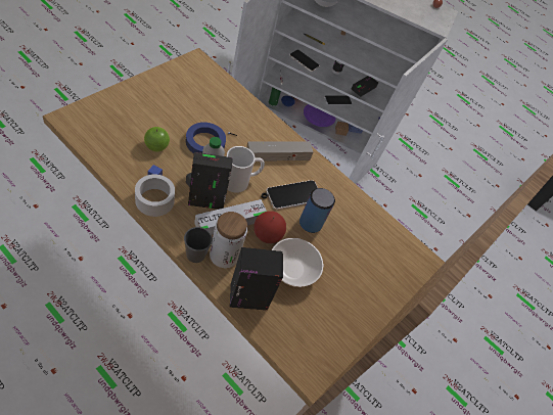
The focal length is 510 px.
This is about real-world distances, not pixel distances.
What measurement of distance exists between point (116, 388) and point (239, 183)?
1031 millimetres

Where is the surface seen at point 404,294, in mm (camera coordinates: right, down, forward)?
(333, 228, 1316)

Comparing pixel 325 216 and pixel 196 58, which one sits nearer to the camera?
pixel 325 216

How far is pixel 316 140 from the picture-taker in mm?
2829

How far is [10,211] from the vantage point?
2.197 meters

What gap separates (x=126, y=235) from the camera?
2.245m

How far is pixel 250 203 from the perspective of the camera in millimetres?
1331

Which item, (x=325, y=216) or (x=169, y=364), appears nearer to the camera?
(x=325, y=216)

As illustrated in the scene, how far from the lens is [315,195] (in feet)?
4.218

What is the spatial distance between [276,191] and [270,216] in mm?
153

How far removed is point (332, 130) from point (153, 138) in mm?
1669

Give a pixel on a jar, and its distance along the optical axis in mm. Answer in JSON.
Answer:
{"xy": [228, 239], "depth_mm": 1144}

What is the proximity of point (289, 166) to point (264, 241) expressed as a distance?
298 mm

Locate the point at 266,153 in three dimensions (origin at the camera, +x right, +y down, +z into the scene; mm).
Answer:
(-29, -154, 1453)

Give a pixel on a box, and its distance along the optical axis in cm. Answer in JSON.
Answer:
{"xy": [281, 150], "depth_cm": 146.5}

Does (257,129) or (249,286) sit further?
(257,129)

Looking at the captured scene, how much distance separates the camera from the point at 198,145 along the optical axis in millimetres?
1429

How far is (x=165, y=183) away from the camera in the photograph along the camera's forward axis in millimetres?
1314

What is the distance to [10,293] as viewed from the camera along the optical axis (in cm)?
199.2
